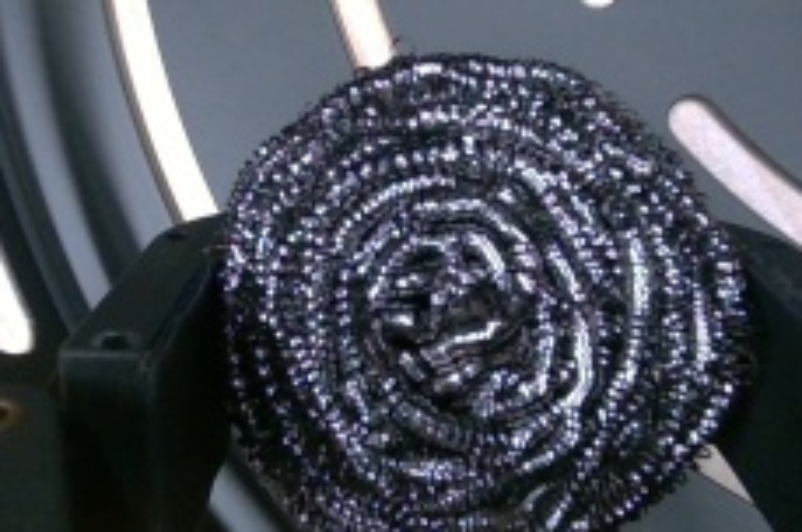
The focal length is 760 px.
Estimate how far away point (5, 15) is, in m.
0.143
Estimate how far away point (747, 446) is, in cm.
8.4
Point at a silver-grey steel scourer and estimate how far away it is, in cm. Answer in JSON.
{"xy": [485, 278], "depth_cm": 7.7}
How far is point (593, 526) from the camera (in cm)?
7.6
